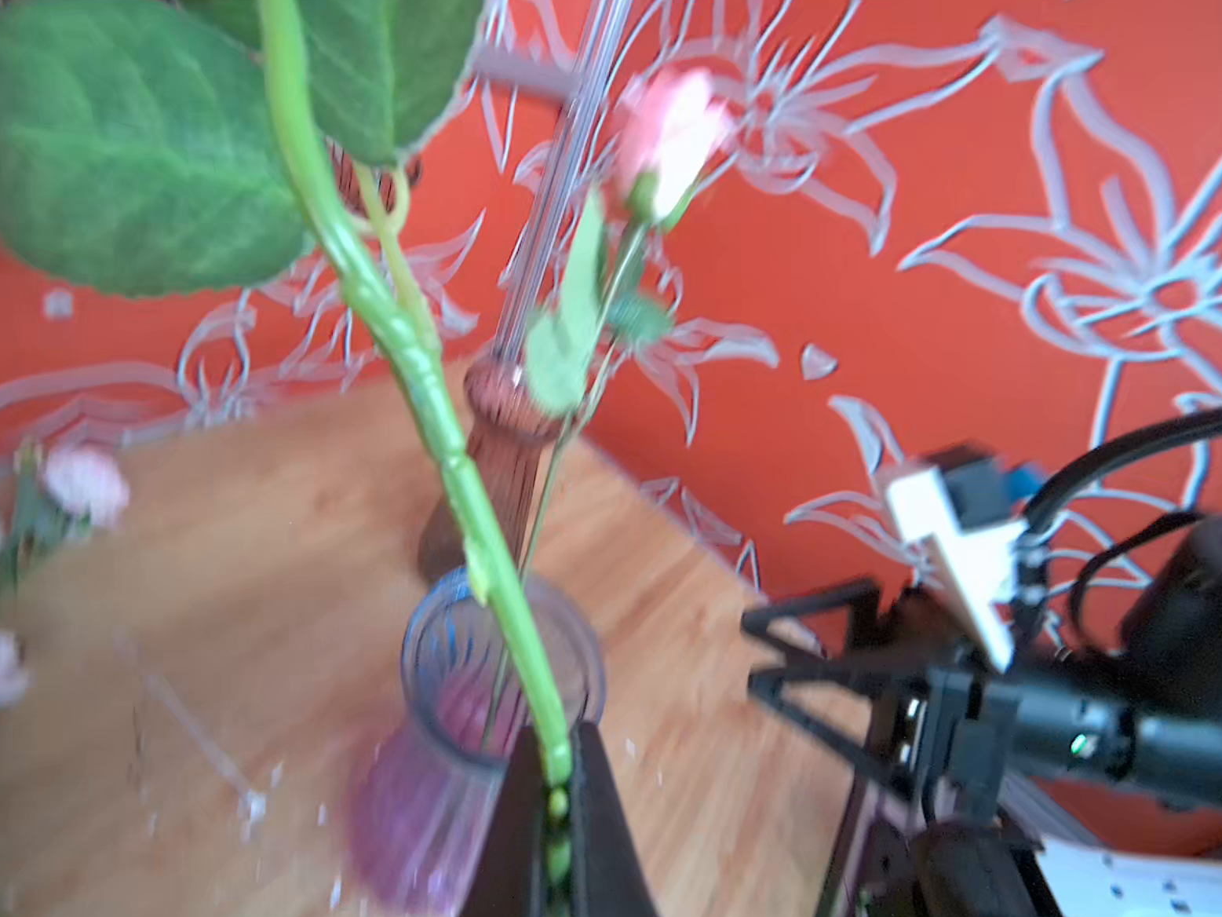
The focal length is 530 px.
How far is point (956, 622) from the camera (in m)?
0.267
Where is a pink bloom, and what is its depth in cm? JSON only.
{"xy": [678, 126], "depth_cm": 21.5}
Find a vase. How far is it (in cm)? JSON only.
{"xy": [427, 790], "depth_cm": 28.0}
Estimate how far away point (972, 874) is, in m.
0.377
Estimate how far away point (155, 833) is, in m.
0.332
